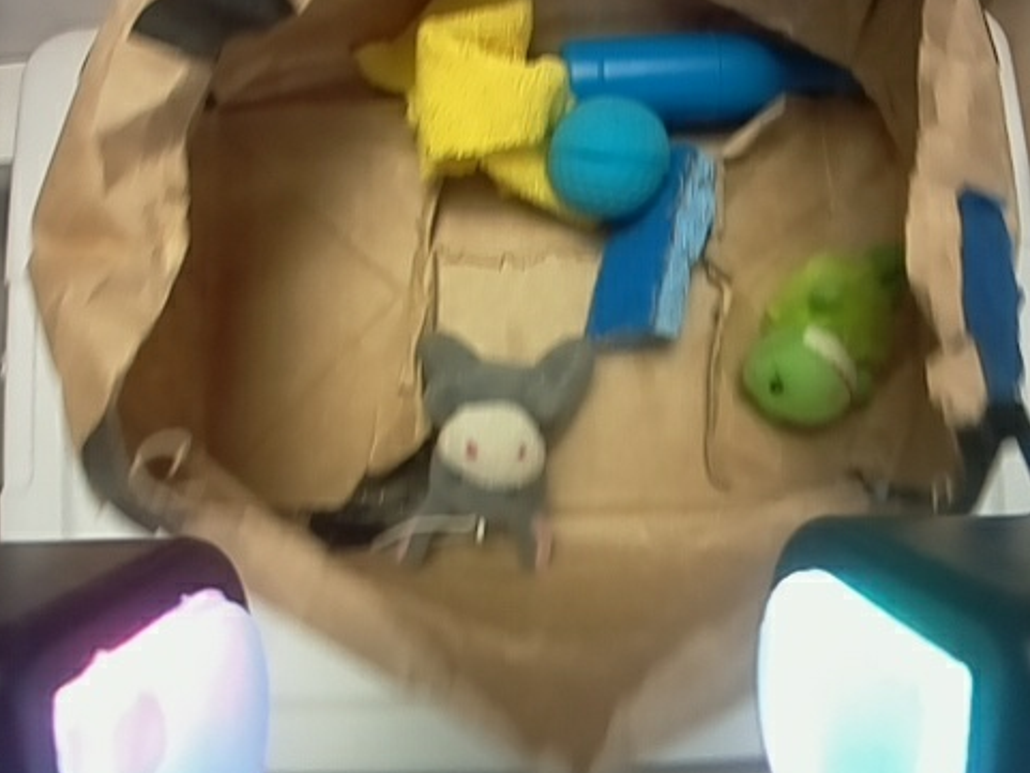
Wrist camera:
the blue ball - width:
1.5 inches
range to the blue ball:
8.7 inches
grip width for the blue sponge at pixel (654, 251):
1.2 inches
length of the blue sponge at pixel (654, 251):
2.8 inches
